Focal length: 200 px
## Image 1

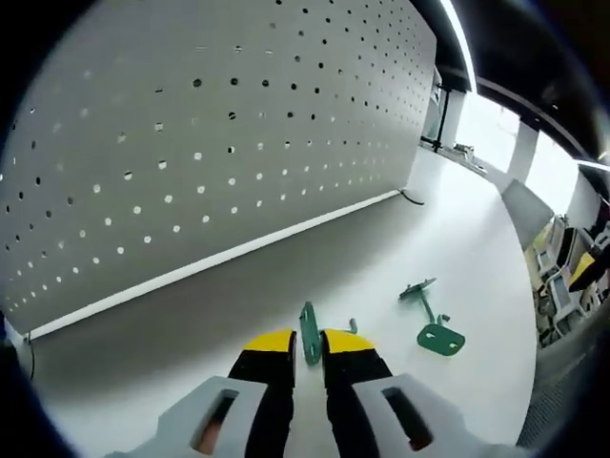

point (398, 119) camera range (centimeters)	24.5
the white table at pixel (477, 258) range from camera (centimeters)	23.5
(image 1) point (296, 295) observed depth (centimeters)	16.3
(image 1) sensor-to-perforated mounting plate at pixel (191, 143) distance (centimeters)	10.8
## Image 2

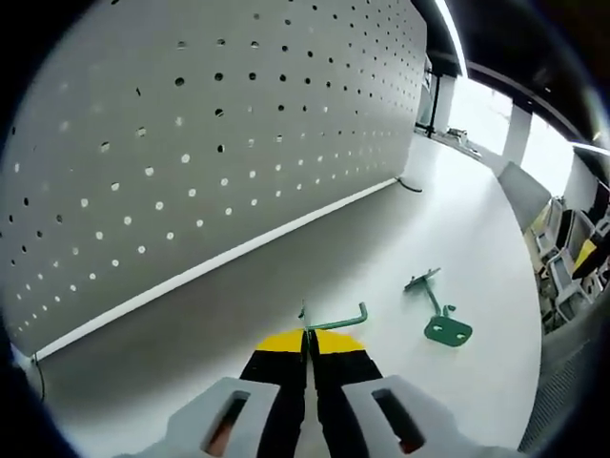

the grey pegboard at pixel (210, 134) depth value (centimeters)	11.0
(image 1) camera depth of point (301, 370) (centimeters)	11.2
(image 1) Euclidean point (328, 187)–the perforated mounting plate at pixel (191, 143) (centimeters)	15.7
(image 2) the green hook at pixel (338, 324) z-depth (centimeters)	13.6
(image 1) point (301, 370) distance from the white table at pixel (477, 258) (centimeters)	30.5
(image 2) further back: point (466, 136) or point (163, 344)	point (466, 136)
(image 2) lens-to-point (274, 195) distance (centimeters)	18.0
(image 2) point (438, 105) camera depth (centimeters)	351.5
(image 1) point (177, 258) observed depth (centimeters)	14.6
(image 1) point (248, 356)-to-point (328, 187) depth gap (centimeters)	15.4
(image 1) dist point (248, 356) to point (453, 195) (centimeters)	62.6
